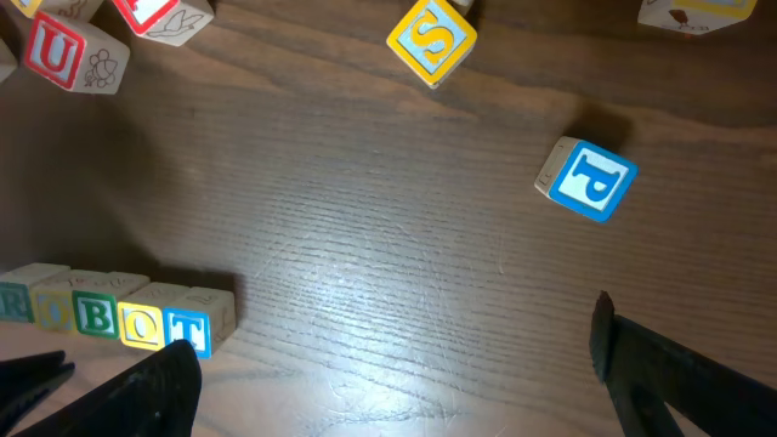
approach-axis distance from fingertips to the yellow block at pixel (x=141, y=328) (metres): 0.11
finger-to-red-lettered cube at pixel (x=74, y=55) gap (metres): 0.22
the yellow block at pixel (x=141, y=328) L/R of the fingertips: left
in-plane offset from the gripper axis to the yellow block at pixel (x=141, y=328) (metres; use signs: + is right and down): -0.15, 0.09
